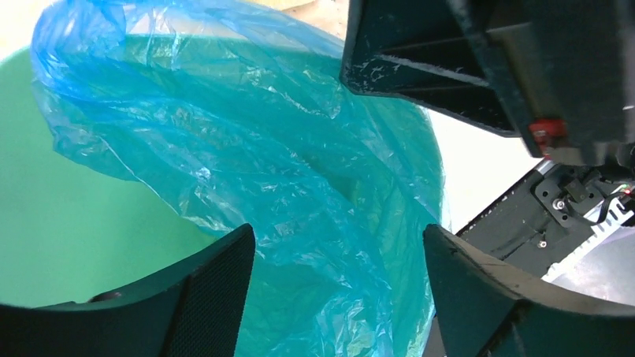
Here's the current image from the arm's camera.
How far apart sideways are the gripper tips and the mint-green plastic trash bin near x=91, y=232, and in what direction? Left 15.2 centimetres
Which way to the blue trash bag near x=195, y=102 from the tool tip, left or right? Left
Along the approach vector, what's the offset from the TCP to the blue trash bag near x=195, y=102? 3.2 centimetres
